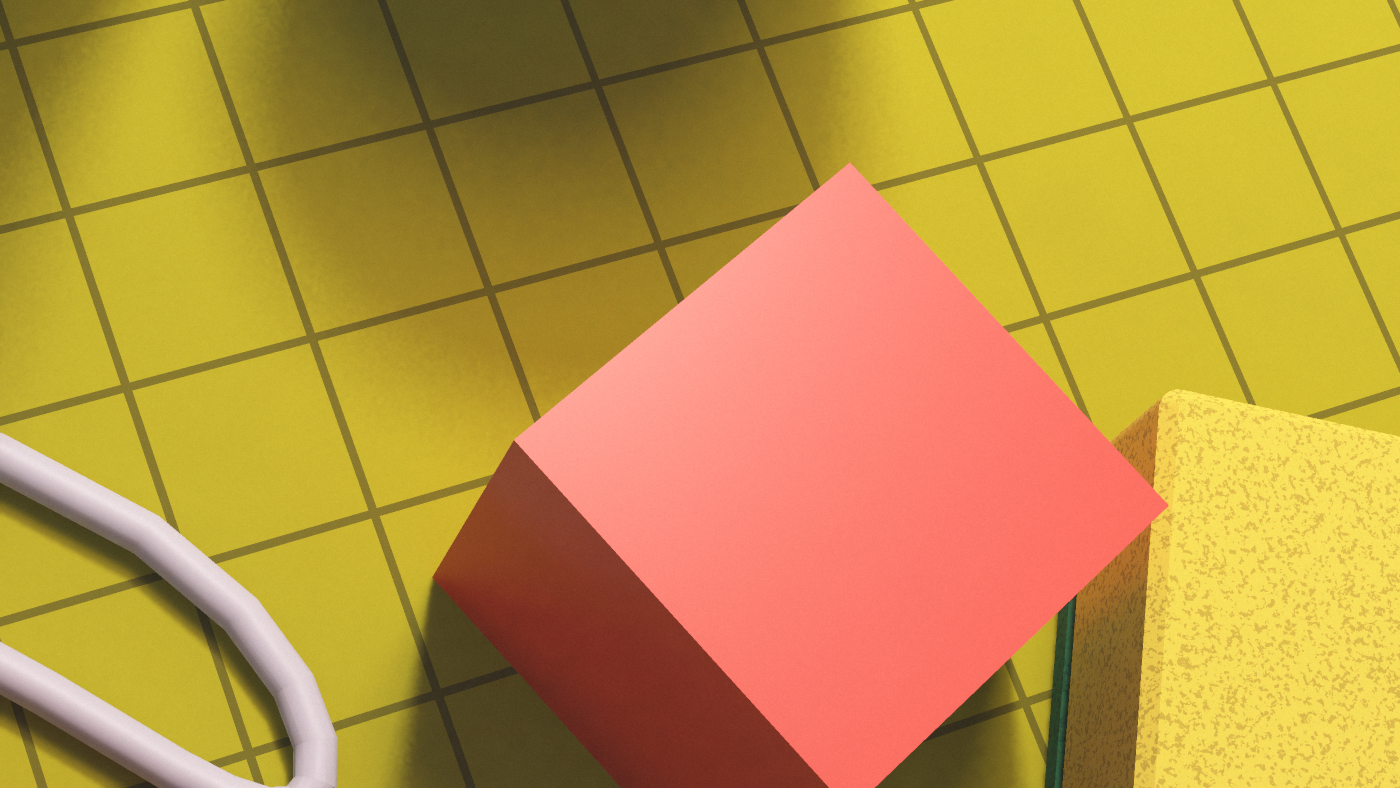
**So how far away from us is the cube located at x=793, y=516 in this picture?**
34.2 cm

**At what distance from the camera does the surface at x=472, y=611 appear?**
38.5 cm

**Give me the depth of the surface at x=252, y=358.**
39.2 cm

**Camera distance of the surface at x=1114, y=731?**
37.7 cm

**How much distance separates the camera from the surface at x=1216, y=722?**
37.0 cm

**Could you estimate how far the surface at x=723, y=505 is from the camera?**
34.0 cm

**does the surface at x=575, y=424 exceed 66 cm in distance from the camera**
no

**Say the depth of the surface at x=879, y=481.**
34.6 cm

